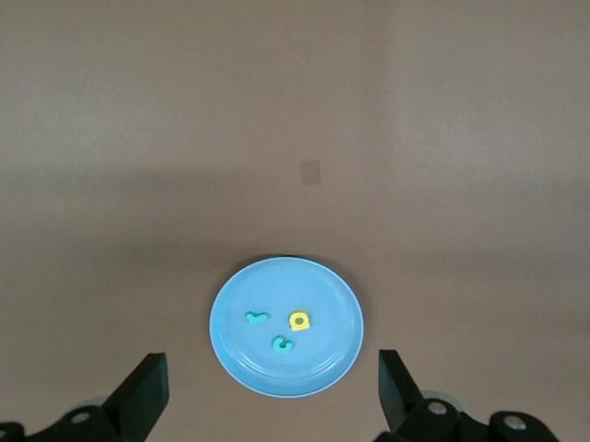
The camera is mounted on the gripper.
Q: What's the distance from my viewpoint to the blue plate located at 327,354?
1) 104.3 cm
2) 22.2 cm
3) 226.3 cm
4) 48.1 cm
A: 4) 48.1 cm
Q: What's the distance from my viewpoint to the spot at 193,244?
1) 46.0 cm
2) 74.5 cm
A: 1) 46.0 cm
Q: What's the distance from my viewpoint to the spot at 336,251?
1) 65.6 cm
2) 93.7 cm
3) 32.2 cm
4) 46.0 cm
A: 4) 46.0 cm
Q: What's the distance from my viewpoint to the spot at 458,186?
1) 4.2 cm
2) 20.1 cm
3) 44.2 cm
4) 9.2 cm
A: 3) 44.2 cm
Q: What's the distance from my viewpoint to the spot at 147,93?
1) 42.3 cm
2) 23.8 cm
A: 1) 42.3 cm
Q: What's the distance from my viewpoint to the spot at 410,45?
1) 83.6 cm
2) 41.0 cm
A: 2) 41.0 cm
